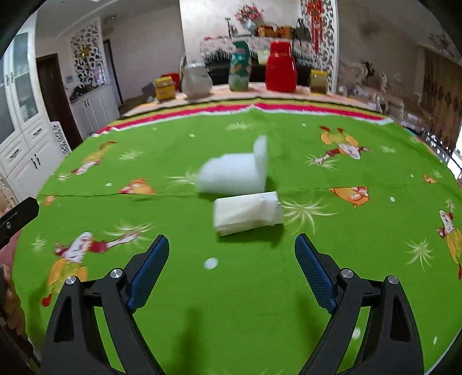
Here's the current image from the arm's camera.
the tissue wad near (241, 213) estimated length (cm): 7.0
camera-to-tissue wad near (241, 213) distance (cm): 17.3
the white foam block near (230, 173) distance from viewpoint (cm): 20.8
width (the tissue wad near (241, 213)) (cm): 3.5
